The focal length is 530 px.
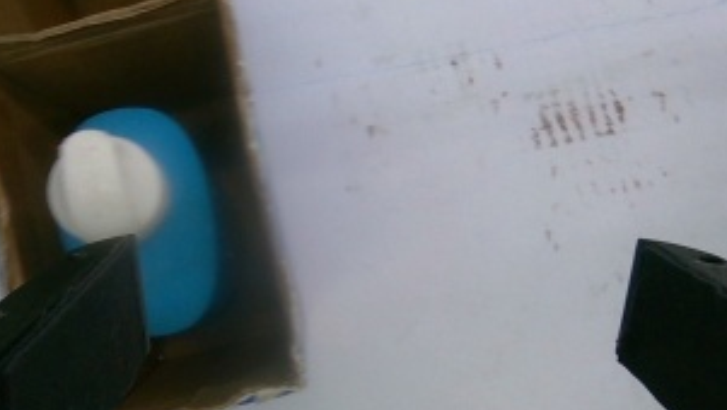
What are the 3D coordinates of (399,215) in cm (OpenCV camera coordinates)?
(2.4, 0.8, 36.1)

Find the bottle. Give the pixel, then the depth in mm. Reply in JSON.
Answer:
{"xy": [182, 249], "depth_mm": 175}

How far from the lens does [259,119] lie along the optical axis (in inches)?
13.84

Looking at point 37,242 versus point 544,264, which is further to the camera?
point 544,264

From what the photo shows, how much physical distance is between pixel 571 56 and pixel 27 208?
35.4 cm

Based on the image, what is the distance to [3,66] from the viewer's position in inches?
7.65

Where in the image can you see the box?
[254, 232]

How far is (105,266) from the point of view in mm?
81

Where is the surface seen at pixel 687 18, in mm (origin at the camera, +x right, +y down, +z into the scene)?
(235, -136, 401)

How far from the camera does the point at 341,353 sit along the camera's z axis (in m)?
0.35

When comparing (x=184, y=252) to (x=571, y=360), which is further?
(x=571, y=360)

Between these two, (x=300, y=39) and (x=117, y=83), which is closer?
(x=117, y=83)

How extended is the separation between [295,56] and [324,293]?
6.37 inches

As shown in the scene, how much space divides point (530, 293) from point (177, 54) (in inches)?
10.79

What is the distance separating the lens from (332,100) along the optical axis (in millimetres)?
359

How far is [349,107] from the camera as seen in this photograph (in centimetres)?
36.1

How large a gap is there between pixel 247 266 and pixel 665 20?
34.8cm

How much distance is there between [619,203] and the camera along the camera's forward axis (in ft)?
1.26

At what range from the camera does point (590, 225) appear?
380mm
